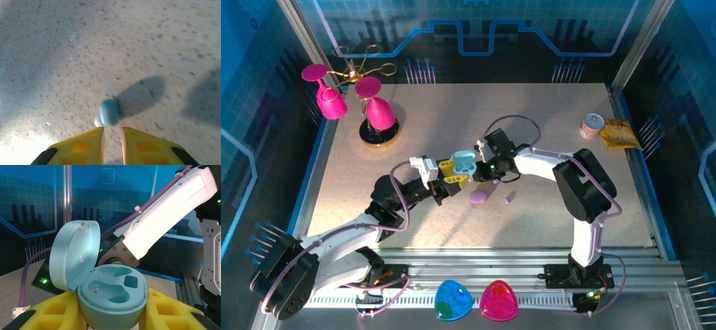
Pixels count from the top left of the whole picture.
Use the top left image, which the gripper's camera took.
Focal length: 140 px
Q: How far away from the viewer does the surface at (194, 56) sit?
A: The surface at (194, 56) sits about 9 cm away.
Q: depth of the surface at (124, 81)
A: Approximately 11 cm.
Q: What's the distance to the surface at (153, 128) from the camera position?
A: That's 10 cm.
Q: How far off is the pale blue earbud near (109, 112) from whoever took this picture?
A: The camera is 10 cm from the pale blue earbud near (109, 112).
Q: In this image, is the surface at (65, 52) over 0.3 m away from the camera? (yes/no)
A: No
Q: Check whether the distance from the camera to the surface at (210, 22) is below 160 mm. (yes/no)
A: Yes
